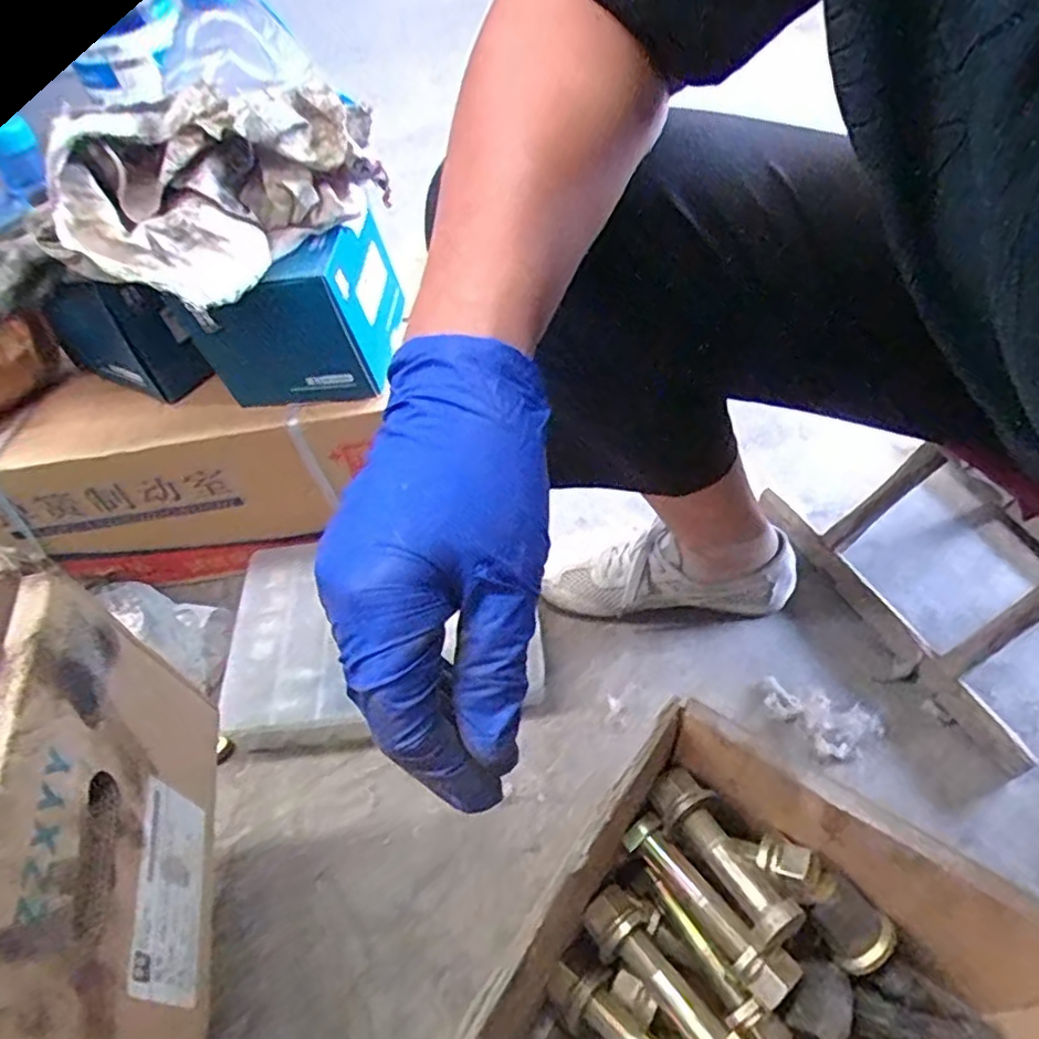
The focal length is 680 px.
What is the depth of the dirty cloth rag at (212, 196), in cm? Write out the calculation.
Opposite edges: (35, 236), (380, 162)
Real size ≈ 26.4 cm
Apparent size = sqrt((380 - 35)^2 + (236 - 162)^2) = 353 px
Depth = focal length * real size / apparent size = 680 * 26.4 / 353 = 50.9 cm
